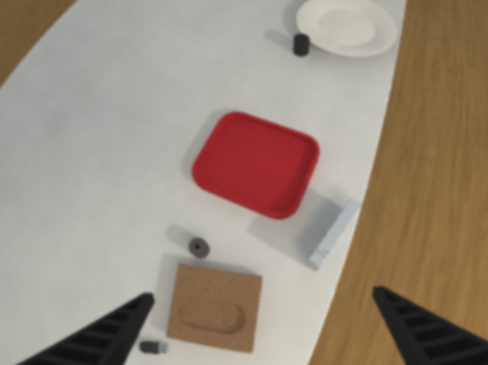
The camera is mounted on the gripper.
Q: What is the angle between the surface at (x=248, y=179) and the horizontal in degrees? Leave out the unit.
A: 0
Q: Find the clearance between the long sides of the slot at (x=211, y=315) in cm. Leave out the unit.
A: 3.8
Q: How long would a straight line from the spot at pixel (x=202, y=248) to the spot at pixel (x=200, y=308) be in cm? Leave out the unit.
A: 7.2
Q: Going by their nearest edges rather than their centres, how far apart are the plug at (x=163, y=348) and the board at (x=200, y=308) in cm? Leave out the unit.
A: 0.9
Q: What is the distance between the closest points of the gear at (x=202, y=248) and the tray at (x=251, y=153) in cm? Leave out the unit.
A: 6.1
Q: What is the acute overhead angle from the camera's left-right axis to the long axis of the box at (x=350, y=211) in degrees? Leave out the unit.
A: 51
